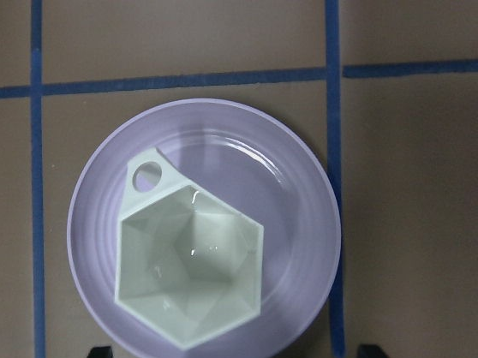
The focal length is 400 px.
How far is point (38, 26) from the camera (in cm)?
32.9
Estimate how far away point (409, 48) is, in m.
0.29
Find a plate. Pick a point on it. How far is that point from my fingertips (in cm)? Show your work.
Where the fingertips would meet: pixel (236, 349), depth ≈ 16.0 cm
Plate: pixel (236, 152), depth ≈ 29.9 cm
Forward = object depth - fingertip depth = 29.9 - 16.0 = 13.9 cm
Right of the fingertips ≈ 1.0 cm
Down from the fingertips ≈ -9.8 cm
Total distance = sqrt(forward^2 + right^2 + down^2) = sqrt(13.9^2 + 1.0^2 + (-9.8)^2) = 17.0 cm
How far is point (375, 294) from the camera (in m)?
0.29
